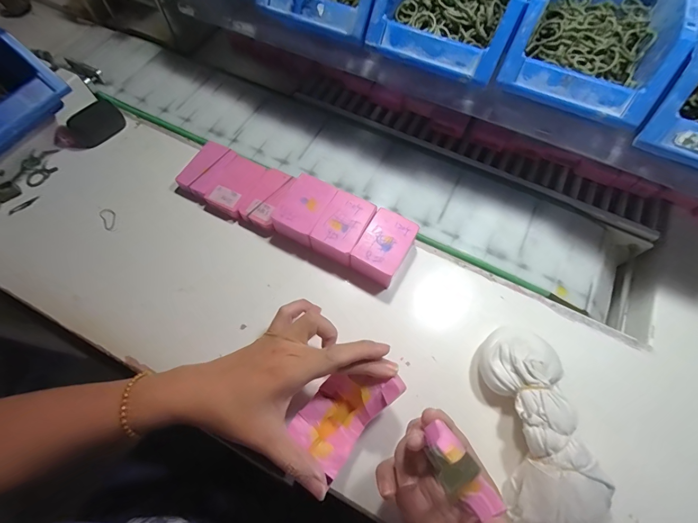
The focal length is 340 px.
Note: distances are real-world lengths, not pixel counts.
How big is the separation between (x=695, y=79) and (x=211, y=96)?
0.513 meters

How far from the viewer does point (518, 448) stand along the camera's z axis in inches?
12.00

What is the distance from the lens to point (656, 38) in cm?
28.8

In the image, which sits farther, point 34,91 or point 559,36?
point 34,91

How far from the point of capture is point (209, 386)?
257 mm

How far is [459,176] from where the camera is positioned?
42.1 centimetres

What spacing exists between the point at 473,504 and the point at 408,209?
0.290 m

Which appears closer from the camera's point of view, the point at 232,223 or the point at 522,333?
the point at 522,333

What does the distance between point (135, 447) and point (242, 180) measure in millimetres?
374

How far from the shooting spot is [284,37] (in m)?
0.369

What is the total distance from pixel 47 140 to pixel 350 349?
0.489 meters

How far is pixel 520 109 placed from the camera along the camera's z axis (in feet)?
1.060

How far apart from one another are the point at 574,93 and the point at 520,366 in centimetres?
24.0

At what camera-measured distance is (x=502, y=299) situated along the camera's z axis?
1.195 ft

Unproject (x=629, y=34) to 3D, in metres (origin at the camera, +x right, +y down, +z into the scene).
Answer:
(0.255, -0.207, 0.307)

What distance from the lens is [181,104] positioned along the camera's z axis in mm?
468

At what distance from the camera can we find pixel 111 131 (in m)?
0.462

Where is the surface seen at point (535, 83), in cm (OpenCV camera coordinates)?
(16.2, -15.5, 29.3)

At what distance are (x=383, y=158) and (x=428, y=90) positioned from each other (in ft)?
0.314

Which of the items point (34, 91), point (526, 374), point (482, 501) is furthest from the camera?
point (34, 91)

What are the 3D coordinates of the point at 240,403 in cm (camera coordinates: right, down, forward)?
(-8.1, 10.6, 25.2)

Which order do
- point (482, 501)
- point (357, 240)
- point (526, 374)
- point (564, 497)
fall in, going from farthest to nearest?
point (357, 240)
point (526, 374)
point (564, 497)
point (482, 501)

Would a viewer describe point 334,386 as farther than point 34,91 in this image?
No
